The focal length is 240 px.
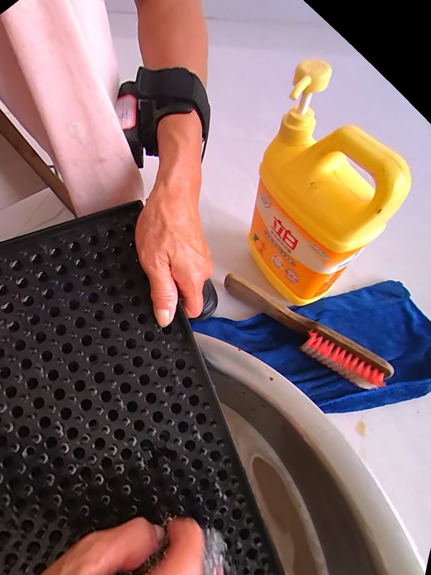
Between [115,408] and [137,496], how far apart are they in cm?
7.0

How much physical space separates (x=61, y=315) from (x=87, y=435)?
99 mm

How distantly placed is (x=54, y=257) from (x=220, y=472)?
23.0 centimetres

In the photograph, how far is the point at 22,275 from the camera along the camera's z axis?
7.97 inches

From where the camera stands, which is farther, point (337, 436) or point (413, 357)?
point (413, 357)

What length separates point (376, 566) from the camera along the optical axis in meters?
0.165

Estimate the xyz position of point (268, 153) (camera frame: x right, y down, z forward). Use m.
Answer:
(0.058, -0.146, 0.265)

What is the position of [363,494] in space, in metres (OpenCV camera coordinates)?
(0.107, 0.150, 0.176)

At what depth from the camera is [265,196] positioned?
0.293 metres

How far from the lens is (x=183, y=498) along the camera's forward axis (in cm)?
19.6

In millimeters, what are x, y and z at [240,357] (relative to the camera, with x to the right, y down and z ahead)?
(23, 65, 226)

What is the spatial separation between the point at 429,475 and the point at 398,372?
11.1cm

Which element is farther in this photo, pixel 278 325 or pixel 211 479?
pixel 278 325

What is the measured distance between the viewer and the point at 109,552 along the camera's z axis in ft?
0.485

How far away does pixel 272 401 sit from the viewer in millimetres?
213

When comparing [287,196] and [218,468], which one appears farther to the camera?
[287,196]

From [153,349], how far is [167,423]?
6.1 centimetres

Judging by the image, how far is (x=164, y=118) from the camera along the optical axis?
0.195 metres

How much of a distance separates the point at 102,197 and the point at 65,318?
4.71 inches

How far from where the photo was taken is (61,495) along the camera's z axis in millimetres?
185

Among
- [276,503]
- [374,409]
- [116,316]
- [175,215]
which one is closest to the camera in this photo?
[175,215]

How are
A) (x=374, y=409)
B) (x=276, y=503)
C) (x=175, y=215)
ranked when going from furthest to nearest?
(x=374, y=409)
(x=276, y=503)
(x=175, y=215)

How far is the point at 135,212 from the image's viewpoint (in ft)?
0.711
